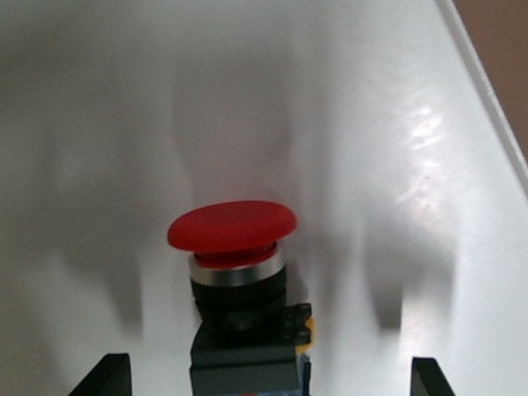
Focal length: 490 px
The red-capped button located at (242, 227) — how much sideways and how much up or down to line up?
Jog 9 millimetres left and 51 millimetres up.
